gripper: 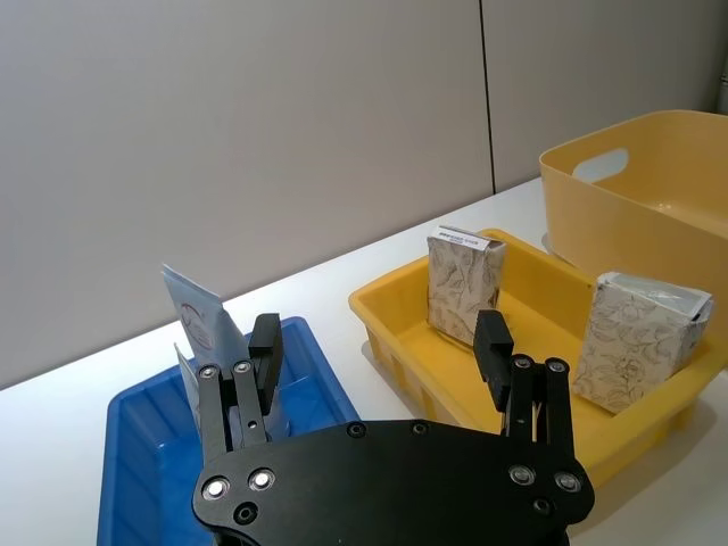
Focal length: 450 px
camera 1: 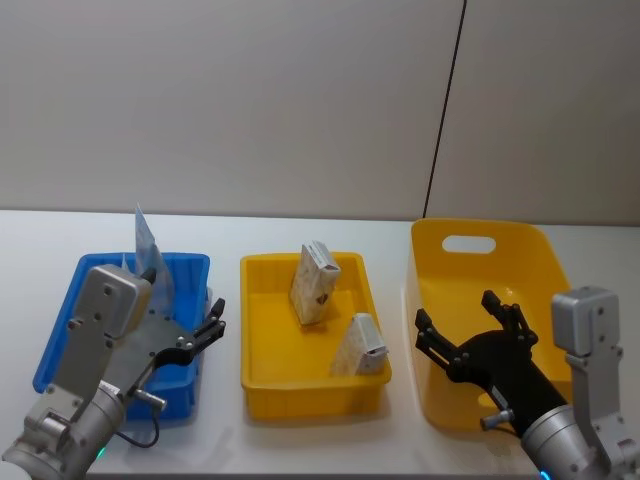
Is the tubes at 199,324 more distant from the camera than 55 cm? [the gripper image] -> Nope
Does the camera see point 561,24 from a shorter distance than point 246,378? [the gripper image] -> Nope
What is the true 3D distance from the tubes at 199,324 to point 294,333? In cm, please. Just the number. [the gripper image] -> 12.6
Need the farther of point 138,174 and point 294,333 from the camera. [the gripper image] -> point 138,174
